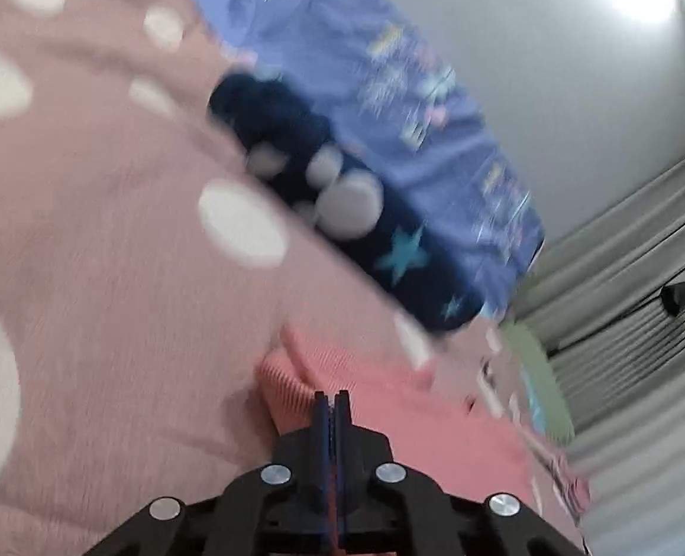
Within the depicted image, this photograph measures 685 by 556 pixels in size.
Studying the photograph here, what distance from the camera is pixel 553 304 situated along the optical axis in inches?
58.62

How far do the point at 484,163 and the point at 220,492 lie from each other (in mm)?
1229

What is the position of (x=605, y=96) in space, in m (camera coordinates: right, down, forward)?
(1.134, -0.819, 1.117)

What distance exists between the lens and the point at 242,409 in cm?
13.2

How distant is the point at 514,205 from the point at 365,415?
1.279 m

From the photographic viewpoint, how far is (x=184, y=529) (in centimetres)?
5.7

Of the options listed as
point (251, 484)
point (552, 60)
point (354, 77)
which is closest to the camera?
point (251, 484)

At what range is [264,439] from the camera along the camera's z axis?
13.0 centimetres

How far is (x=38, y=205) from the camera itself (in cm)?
10.4

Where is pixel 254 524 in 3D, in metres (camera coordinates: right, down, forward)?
(-0.017, 0.048, 0.057)

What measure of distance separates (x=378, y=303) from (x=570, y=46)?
143.7 centimetres

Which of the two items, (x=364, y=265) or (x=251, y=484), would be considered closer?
(x=251, y=484)

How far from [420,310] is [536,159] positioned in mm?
1285

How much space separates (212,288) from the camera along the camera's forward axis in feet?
0.528

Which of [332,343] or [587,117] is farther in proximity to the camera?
[587,117]

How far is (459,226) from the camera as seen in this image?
114.9 cm

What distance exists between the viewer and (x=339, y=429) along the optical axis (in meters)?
0.098

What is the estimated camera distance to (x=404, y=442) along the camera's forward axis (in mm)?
190

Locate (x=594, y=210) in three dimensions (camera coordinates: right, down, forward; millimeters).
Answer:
(1289, -372, 1514)

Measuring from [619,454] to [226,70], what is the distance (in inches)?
64.45

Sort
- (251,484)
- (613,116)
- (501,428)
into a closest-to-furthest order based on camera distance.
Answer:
(251,484) < (501,428) < (613,116)

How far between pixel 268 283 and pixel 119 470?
13.5cm

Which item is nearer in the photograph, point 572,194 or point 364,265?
point 364,265
